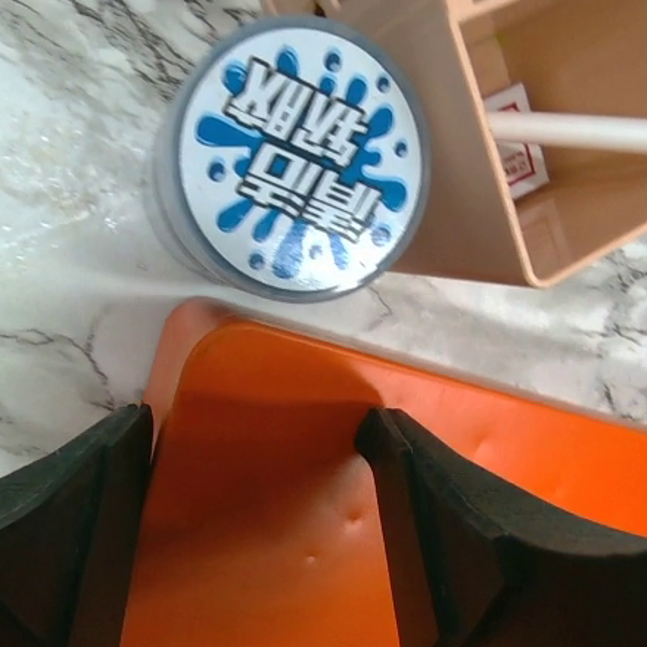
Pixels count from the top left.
width of the round blue-and-white tin	65 mm
